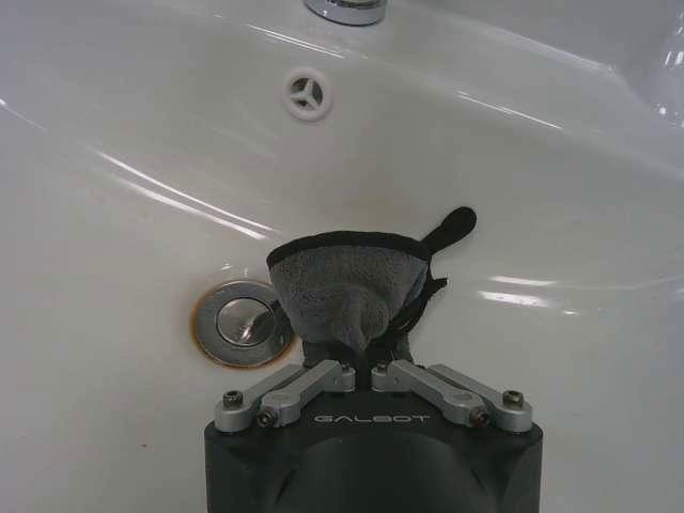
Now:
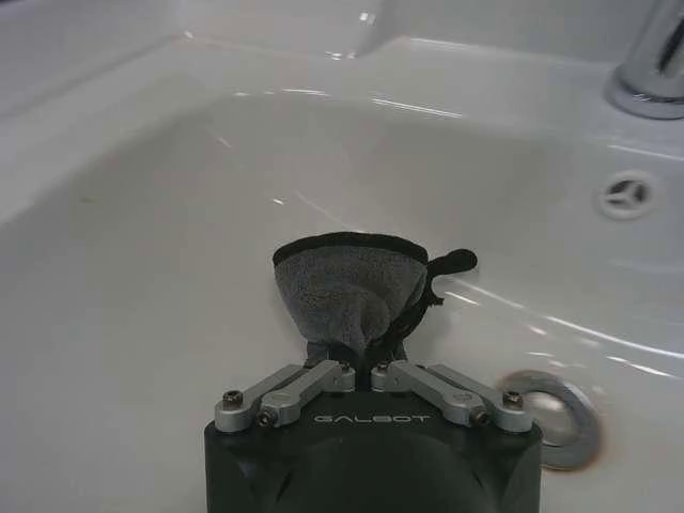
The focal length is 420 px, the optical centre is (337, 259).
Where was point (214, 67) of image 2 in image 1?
out of view
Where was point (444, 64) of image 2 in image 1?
out of view
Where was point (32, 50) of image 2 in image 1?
out of view
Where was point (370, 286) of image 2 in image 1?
moved
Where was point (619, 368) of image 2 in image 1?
hidden
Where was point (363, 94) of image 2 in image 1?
out of view
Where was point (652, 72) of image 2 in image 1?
out of view
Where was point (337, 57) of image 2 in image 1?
out of view
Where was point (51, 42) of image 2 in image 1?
out of view
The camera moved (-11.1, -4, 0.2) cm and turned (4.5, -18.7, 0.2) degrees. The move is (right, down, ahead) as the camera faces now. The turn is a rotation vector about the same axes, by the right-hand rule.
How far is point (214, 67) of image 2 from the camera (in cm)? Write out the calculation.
Same point in image 1: out of view, so can't triangulate
Depth ≈ 31.9 cm
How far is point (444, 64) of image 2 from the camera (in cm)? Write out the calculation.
Same point in image 1: out of view, so can't triangulate
Depth ≈ 29.6 cm
